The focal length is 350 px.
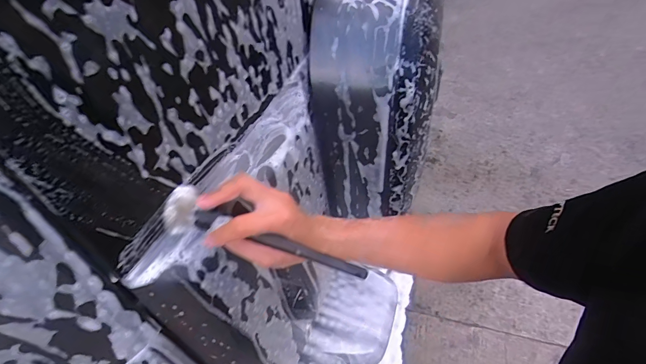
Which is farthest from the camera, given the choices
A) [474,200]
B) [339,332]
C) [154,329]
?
[474,200]

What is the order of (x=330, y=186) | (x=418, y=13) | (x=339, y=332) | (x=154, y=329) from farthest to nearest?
1. (x=339, y=332)
2. (x=330, y=186)
3. (x=418, y=13)
4. (x=154, y=329)

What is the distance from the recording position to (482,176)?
1965 millimetres

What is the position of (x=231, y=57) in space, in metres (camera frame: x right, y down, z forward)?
(-0.104, -0.143, 0.409)

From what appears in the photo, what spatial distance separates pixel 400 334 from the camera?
149.0 centimetres

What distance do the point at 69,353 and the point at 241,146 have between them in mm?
264

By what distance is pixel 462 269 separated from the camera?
0.422 m

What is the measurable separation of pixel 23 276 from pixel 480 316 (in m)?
1.589

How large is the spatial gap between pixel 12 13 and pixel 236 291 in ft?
1.142

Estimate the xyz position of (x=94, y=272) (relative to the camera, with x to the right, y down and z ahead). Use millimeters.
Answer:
(-194, 76, 313)

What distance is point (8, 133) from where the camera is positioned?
23.9cm

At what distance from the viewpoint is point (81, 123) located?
27.6cm

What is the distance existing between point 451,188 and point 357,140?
1.442 m

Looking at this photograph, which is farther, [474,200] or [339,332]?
[474,200]

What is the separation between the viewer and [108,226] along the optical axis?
1.037ft

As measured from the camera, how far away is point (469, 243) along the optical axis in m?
0.424

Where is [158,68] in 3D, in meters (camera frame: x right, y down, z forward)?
(-0.148, -0.102, 0.324)

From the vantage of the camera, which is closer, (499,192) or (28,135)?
(28,135)

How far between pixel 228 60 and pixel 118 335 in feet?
1.000

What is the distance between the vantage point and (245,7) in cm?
41.6

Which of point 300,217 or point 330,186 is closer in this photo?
point 300,217

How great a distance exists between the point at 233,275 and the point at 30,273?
209mm

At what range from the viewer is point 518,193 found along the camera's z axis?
1.859 meters
